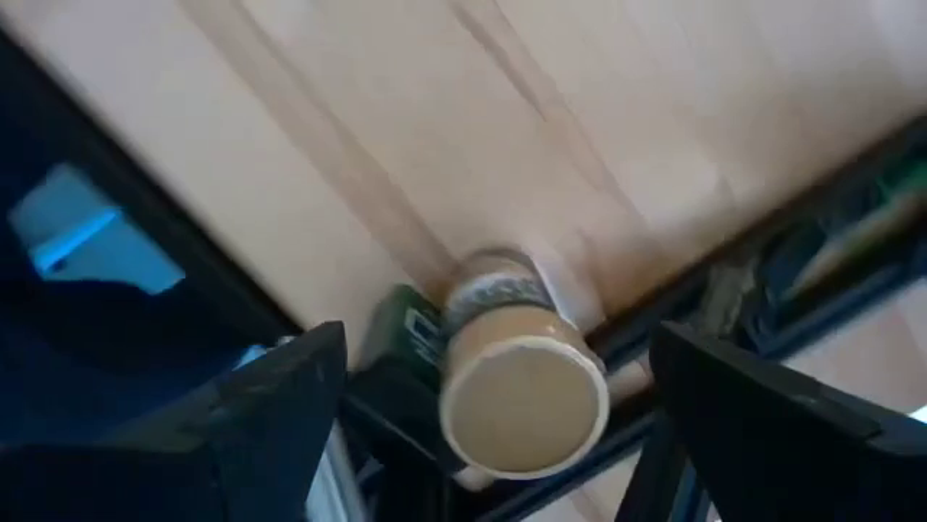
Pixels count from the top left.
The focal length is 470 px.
Prompt: Which way should the camera turn, left or right, for the black frame rail at pixel x=626, y=337 to leave the frame before whatever is at the centre of the current view does?
Response: left

Prompt: If a hand at the photo's centre reaches for the black frame rail at pixel x=626, y=337, does it go left or right?
Response: right

Prompt: A robot ignoring depth compares the image sizes of the tan-topped jar at pixel x=517, y=390 and the black frame rail at pixel x=626, y=337. Would it overestimate or underestimate the true size of the black frame rail at pixel x=626, y=337 relative to the tan-topped jar at pixel x=517, y=390?
Response: underestimate

